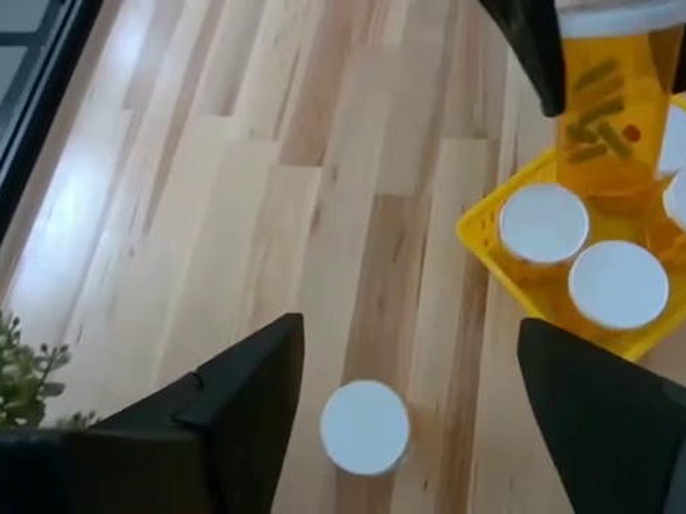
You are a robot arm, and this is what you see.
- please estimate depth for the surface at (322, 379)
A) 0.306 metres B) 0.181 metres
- A)
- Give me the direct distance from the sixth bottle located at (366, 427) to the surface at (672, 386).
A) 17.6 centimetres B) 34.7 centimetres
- A)
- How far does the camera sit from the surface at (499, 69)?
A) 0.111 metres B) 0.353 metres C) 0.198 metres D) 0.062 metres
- B)
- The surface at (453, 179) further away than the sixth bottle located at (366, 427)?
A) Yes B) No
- A)
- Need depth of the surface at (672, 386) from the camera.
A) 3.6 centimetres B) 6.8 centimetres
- B)
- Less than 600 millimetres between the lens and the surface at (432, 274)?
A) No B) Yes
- B)
